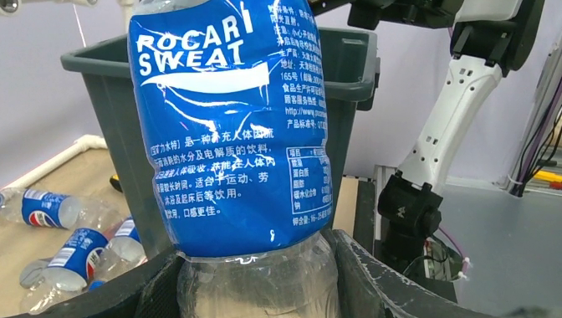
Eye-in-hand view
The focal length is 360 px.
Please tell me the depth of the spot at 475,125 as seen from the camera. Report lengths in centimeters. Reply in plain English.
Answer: It's 76.1cm away.
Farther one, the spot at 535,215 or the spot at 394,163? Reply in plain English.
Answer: The farther one is the spot at 394,163.
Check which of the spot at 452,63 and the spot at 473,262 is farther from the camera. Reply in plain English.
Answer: The spot at 473,262, by depth.
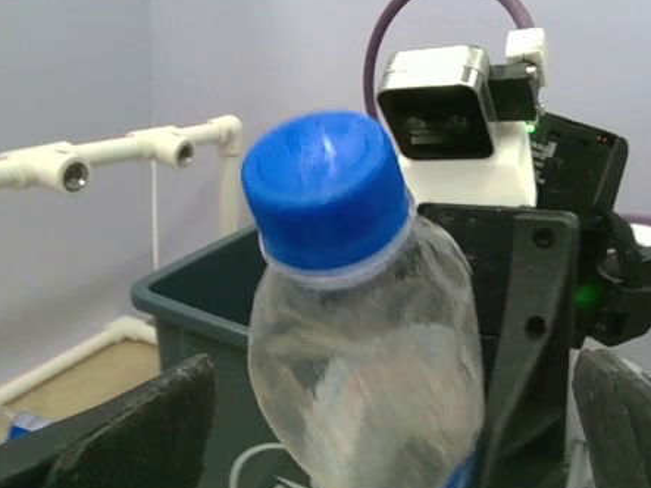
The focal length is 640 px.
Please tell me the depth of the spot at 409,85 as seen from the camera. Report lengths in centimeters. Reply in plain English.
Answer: It's 23.8cm away.
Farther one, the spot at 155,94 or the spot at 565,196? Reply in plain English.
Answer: The farther one is the spot at 155,94.
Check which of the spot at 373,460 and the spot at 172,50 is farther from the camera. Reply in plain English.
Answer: The spot at 172,50, by depth.
